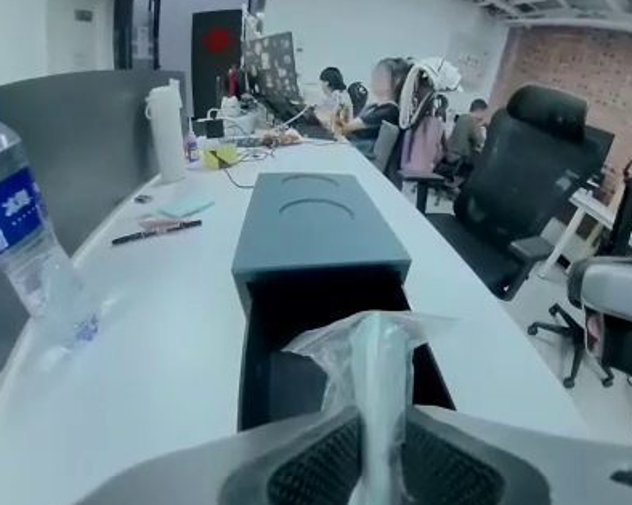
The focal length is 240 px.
- Point to the open drawer.
= (273, 351)
